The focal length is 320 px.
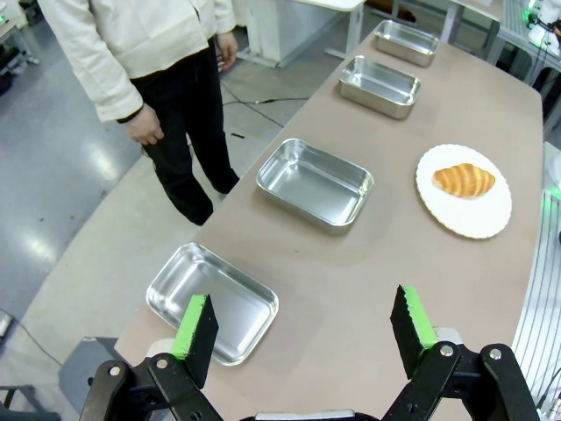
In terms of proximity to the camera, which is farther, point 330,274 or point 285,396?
point 330,274

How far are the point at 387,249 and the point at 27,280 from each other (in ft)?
6.550

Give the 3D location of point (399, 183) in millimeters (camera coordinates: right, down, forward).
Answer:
(233, -62, 592)

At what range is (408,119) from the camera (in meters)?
0.675

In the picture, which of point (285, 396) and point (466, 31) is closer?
point (285, 396)

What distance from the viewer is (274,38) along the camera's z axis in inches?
78.06

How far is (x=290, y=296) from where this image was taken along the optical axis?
498 millimetres

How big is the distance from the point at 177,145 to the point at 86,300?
1049mm

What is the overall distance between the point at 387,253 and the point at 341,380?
0.226 metres

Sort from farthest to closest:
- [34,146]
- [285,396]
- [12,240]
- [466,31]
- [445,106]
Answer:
1. [466,31]
2. [34,146]
3. [12,240]
4. [445,106]
5. [285,396]

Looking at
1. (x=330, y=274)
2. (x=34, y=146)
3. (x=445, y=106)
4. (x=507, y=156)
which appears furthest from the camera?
(x=34, y=146)

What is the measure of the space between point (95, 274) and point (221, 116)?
109.0cm

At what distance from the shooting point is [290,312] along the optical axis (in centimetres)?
48.4

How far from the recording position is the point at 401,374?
0.425m

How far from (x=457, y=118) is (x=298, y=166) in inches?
16.94

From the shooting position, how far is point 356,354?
0.446 meters

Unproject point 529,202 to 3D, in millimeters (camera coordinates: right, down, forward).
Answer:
(558, -29, 557)

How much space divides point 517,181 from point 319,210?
1.565 feet

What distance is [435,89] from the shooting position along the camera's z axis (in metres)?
0.731

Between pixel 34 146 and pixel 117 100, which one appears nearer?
pixel 117 100

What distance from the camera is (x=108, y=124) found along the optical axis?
6.652ft

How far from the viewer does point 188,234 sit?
1585 mm

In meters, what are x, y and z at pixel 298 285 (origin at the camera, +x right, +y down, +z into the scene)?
(0.029, 0.114, 0.506)
